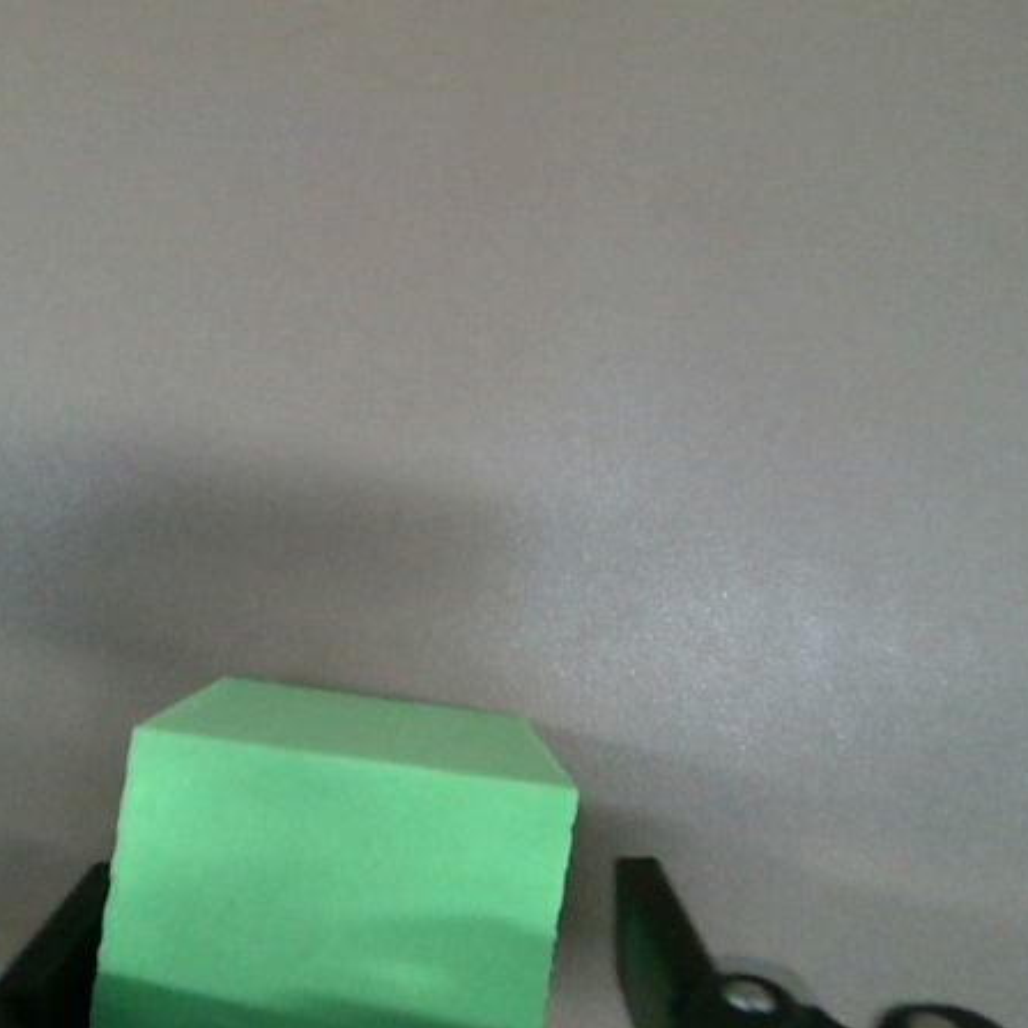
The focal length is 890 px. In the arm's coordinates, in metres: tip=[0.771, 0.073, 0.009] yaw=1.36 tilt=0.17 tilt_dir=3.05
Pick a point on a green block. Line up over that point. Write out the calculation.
Green block: pixel (336, 872)
Going straight down, the gripper lands at: (379, 879)
Error right in the image ≈ -0.001 m
Error up in the image ≈ 0.016 m
Image right, in the arm's axes = (cos(yaw), sin(yaw)) = (cos(1.36), sin(1.36)) = (0.209, 0.978)
Image up, in the arm's axes = (-sin(yaw), cos(yaw)) = (-0.978, 0.209)
Move = error right * image right + error up * image up = -0.001 * (0.209, 0.978) + 0.016 * (-0.978, 0.209) = (-0.016, 0.002) m
New position = tip + move = (0.771, 0.073) + (-0.016, 0.002) = (0.755, 0.075) m
Length of the move = sqrt((-0.016)^2 + 0.002^2) = 0.016 m
Lined up to begin with (within 0.02 m)? 0.016 < 0.02, so yes
